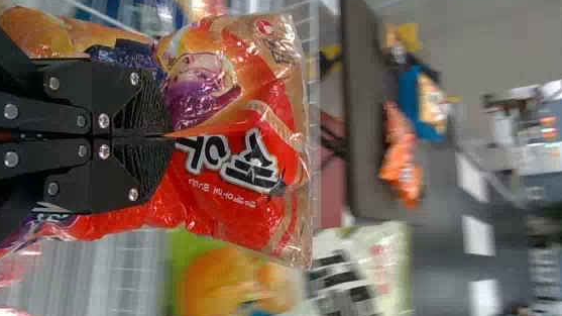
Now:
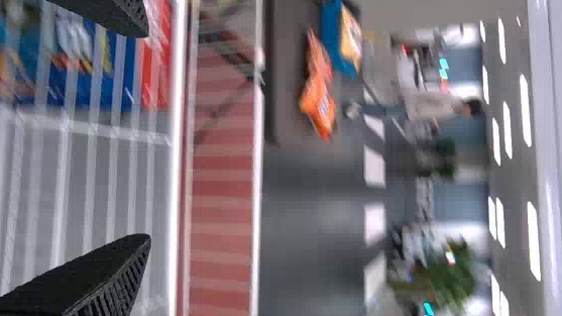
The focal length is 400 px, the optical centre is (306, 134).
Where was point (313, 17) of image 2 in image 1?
[391, 88]
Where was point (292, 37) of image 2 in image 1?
[369, 109]
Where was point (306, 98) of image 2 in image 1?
[387, 166]
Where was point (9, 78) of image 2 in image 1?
hidden
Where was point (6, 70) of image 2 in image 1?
hidden
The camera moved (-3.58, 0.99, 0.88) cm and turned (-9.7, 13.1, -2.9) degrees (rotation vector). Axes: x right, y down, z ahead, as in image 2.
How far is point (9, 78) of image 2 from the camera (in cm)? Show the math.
Match in image 1: hidden, so can't triangulate
Estimated depth ≈ 36.3 cm
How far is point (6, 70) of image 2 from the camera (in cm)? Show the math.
Match in image 1: hidden, so can't triangulate
Estimated depth ≈ 36.1 cm
